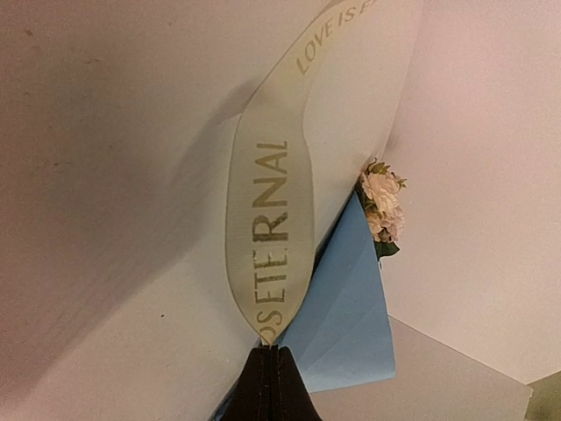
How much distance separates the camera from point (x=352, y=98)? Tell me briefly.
Along the camera's viewing axis, point (x=352, y=98) is 20.9 centimeters out.
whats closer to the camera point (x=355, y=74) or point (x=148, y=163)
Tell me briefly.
Looking at point (x=355, y=74) and point (x=148, y=163), the camera sits closer to point (x=148, y=163).
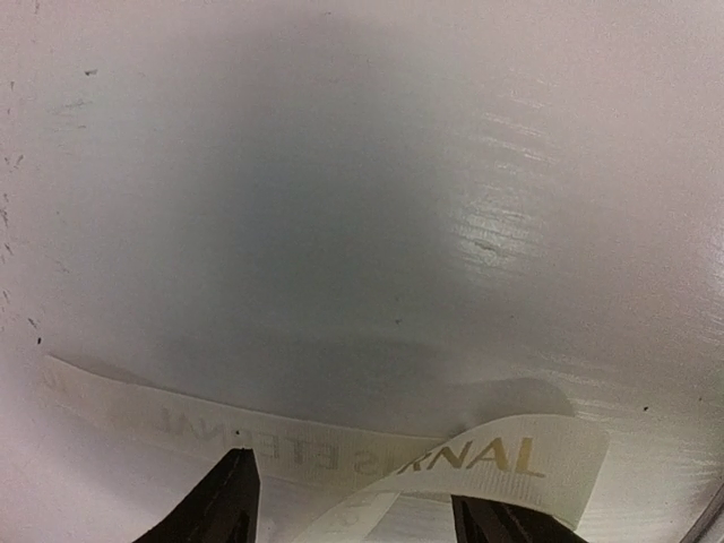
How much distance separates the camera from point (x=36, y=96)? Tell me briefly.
Along the camera's viewing axis, point (x=36, y=96) is 9.4 centimeters out.
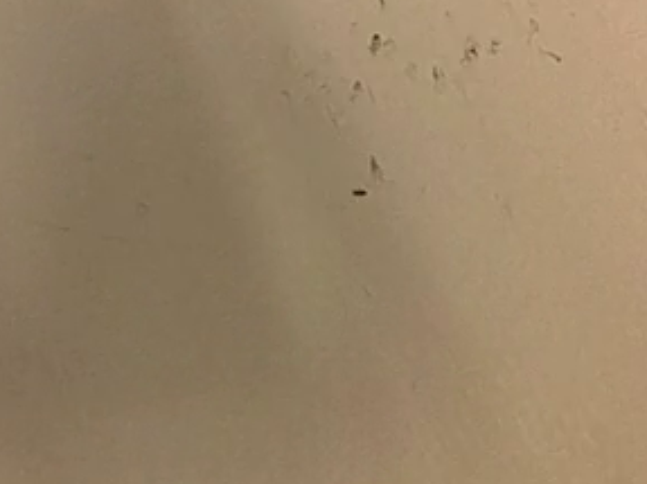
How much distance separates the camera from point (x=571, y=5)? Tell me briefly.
Along the camera's viewing axis, point (x=571, y=5) is 20.9 centimeters out.
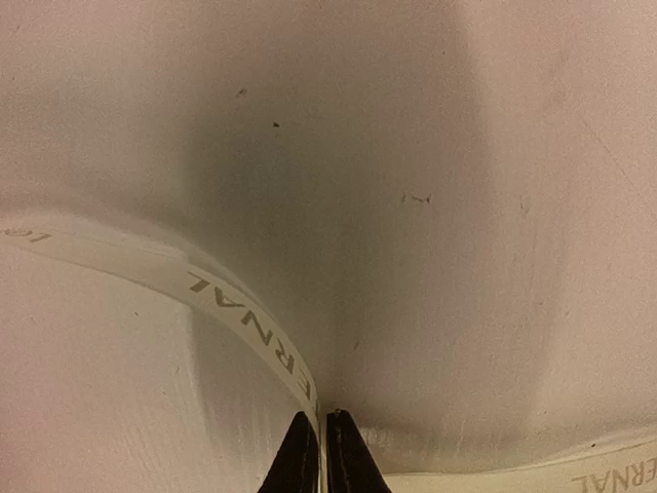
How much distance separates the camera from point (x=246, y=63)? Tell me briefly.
Along the camera's viewing axis, point (x=246, y=63) is 8.4 centimeters out.
